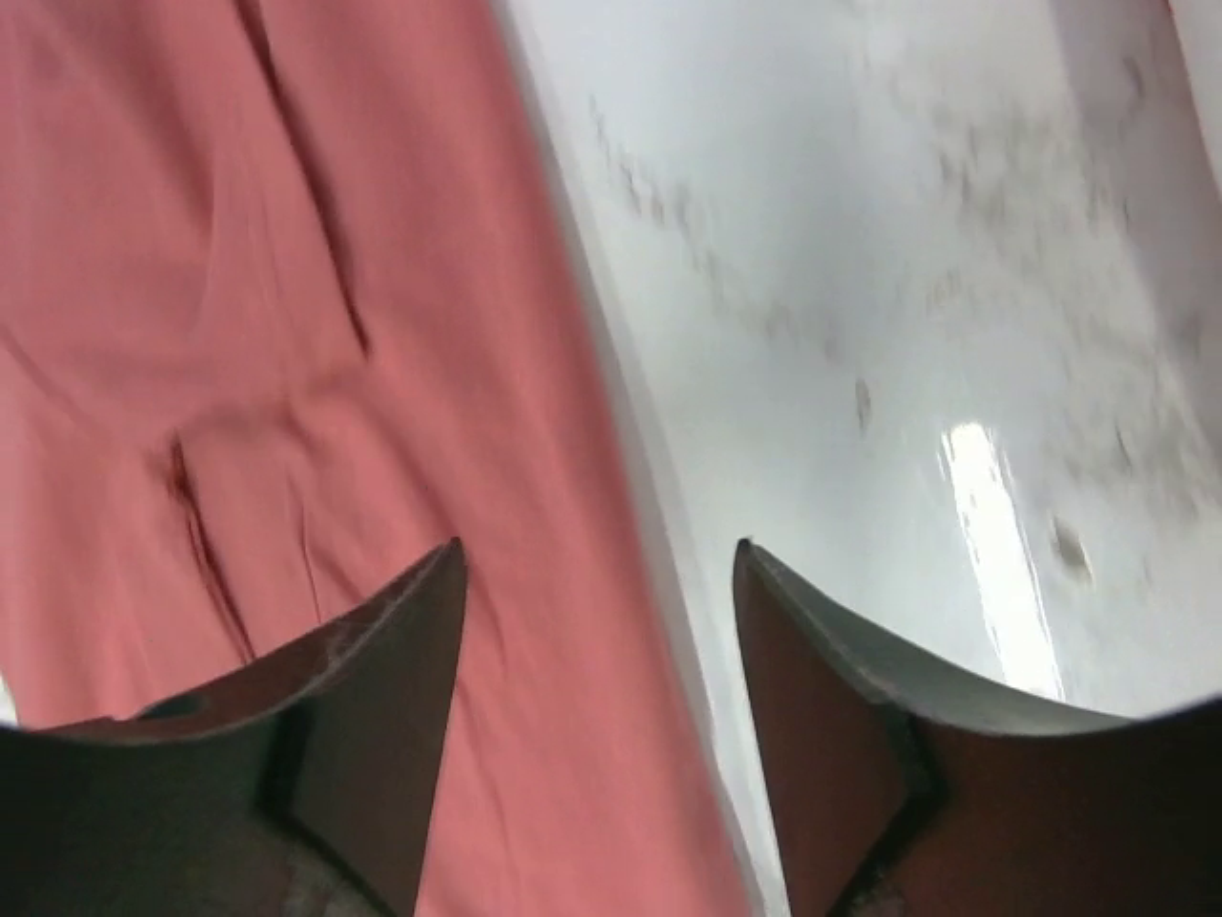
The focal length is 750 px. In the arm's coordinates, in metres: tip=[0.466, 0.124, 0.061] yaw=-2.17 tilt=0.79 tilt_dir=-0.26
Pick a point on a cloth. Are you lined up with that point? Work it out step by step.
Cloth: at (298, 354)
Where the gripper would land if lowered vertically: (654, 518)
Gap right in the picture ≈ -0.104 m
Gap up in the picture ≈ 0.043 m
Picture right, in the arm's axes = (cos(yaw), sin(yaw)) = (cos(-2.17), sin(-2.17)) = (-0.564, -0.826)
Picture up, in the arm's axes = (-sin(yaw), cos(yaw)) = (0.826, -0.564)
Move = gap right * picture right + gap up * picture up = -0.104 * (-0.564, -0.826) + 0.043 * (0.826, -0.564) = (0.094, 0.062) m
Target = tip + move = (0.466, 0.124) + (0.094, 0.062) = (0.560, 0.186) m
Length of the move = sqrt(0.094^2 + 0.062^2) = 0.113 m
Lined up (within 0.02 m)? 0.113 >= 0.02, so no
